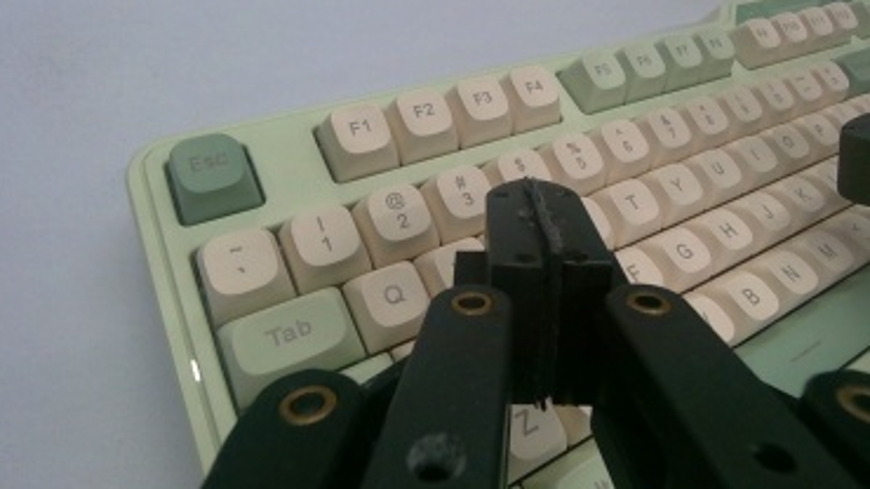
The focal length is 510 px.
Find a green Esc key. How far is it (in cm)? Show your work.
Pixel: (212, 179)
Edges: (170, 188), (249, 165)
Apparent span = √((249 - 170)² + (188 - 165)²) = 82 px
Real span ≈ 1.8 cm
Depth = focal length · real span / apparent span = 510 · 1.8 / 82 = 11.2 cm
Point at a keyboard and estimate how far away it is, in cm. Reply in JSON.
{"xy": [311, 210], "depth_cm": 12.1}
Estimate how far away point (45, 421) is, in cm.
11.8
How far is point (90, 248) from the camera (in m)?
0.143
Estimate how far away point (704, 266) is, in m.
0.142
